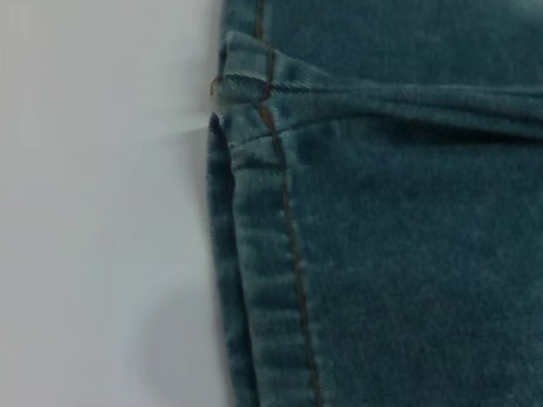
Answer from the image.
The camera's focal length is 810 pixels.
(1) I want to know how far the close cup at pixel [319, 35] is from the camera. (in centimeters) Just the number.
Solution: not visible
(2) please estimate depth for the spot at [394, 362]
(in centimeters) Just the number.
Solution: 18.5
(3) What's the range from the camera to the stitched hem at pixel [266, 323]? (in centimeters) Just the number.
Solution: 19.1
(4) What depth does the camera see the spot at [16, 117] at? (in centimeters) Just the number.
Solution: 22.8
